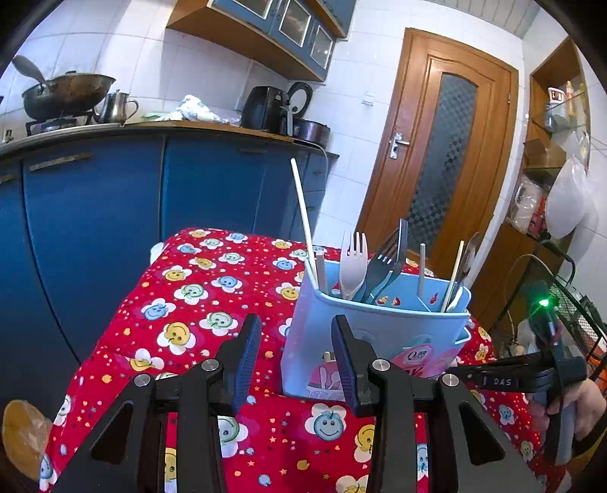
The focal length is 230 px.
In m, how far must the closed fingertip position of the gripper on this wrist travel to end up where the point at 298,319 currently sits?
0.050

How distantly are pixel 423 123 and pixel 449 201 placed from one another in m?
0.531

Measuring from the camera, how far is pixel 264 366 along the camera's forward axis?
0.221 metres

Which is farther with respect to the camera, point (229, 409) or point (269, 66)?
point (269, 66)

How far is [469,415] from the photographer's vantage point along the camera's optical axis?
46 mm

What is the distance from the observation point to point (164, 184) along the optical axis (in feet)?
1.727

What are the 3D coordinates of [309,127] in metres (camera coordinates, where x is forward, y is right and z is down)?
(1.266, 0.068, -0.803)

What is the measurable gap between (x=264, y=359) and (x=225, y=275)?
13.9cm

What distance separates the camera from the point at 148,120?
69.0 centimetres

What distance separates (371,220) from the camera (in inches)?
59.30

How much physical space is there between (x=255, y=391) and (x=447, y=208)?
152.9 cm

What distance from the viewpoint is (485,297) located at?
1.043m

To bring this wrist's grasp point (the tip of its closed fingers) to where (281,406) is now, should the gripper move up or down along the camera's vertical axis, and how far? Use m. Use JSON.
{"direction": "down", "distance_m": 0.088}

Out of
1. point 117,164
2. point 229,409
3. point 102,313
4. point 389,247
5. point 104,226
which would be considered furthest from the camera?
point 102,313

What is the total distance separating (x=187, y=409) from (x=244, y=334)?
5.3 cm

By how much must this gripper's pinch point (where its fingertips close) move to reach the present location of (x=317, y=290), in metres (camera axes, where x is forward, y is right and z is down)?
(0.016, 0.012, -0.015)

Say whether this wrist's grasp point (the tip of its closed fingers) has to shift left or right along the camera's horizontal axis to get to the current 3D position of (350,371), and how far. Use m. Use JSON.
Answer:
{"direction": "right", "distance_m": 0.019}

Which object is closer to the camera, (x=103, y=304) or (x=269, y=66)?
(x=103, y=304)

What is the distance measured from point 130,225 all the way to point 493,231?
1.777m

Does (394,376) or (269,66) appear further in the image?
(269,66)

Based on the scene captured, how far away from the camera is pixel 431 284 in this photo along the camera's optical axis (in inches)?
8.68

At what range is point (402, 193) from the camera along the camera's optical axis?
1357 millimetres

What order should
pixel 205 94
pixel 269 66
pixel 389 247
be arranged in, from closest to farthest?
1. pixel 389 247
2. pixel 205 94
3. pixel 269 66

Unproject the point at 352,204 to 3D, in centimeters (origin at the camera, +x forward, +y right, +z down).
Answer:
(155.4, 37.2, -37.8)

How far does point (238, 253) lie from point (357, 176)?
1.316 m

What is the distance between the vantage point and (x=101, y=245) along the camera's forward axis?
0.416 m

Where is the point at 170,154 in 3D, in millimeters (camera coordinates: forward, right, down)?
(501, -332, -275)
